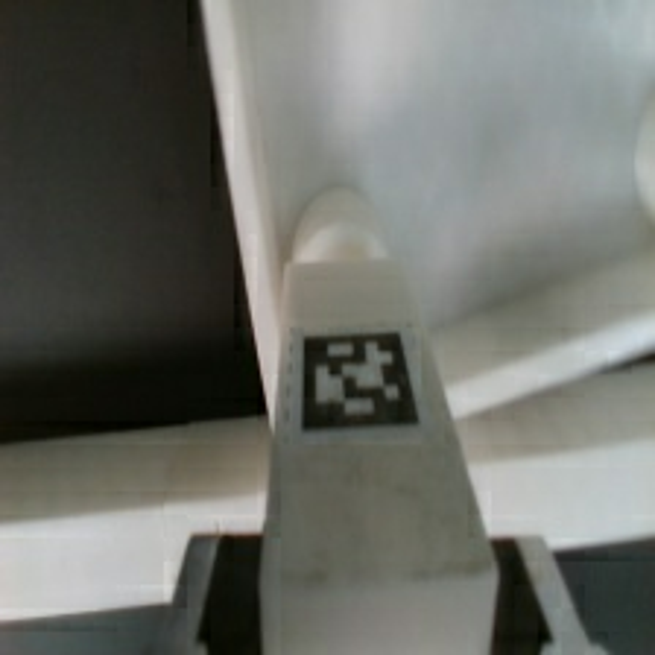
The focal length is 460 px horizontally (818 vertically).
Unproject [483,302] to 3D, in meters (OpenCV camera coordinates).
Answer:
(0.053, -0.004, 0.162)

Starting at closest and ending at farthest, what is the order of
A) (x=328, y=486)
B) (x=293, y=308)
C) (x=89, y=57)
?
(x=328, y=486), (x=293, y=308), (x=89, y=57)

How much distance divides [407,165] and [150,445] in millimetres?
104

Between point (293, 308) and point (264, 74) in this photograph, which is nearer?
point (293, 308)

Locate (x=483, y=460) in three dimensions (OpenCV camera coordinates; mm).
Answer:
(47, 24, 144)

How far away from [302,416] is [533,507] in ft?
0.327

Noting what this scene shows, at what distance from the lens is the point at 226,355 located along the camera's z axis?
6.50 inches

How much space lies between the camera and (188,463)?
0.155 metres

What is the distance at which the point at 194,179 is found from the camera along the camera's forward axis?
0.153 m

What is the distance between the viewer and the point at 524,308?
0.161m

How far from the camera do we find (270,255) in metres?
0.146

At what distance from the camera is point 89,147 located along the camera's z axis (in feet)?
0.493

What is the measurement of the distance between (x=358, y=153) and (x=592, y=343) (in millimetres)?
84

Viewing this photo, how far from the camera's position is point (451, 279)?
160mm

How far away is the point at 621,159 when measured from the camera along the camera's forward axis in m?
0.153

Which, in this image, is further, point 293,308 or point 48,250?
point 48,250

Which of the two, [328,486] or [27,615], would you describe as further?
[27,615]

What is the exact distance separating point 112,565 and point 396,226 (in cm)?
10.9

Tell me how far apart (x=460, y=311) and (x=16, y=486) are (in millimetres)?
153

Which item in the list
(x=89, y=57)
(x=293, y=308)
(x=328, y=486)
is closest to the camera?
(x=328, y=486)

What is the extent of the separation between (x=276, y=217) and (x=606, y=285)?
114mm

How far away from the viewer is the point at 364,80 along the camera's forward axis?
146 mm

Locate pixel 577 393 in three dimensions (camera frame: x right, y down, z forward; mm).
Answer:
(84, 14, 159)
